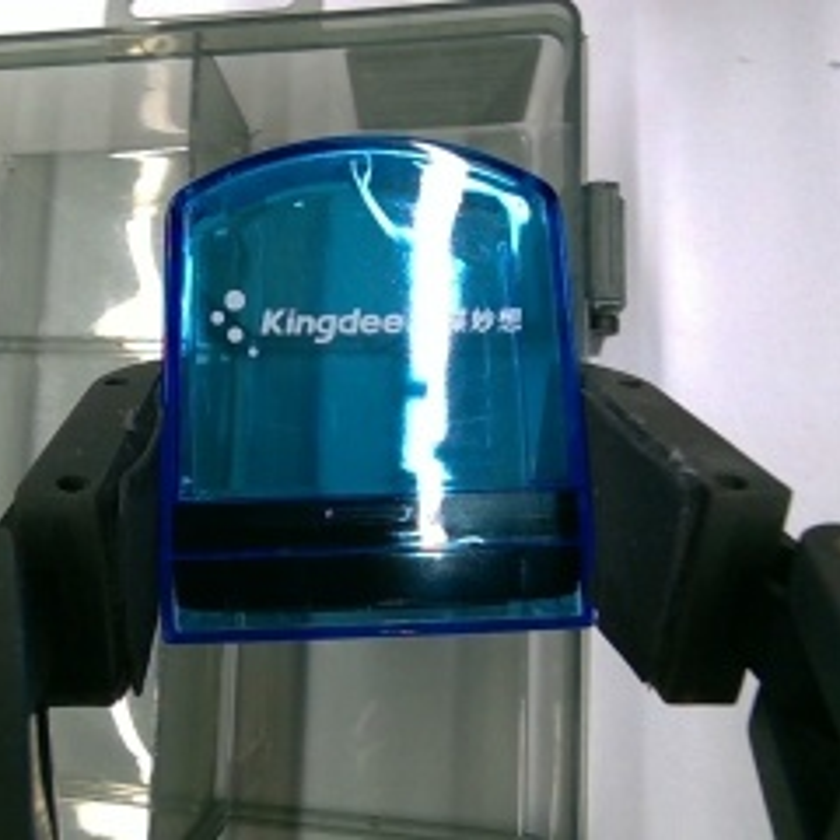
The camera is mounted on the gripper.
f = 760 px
Q1. Determine whether the translucent blue plastic stamp-like block @ (372,516) is narrower than 7.3 centimeters.
A1. yes

Q2. Quick one: depth of the translucent blue plastic stamp-like block @ (372,516)? Roughly is fine. Answer in a sentence.
A2. Along the camera's viewing axis, the translucent blue plastic stamp-like block @ (372,516) is 8 centimeters out.

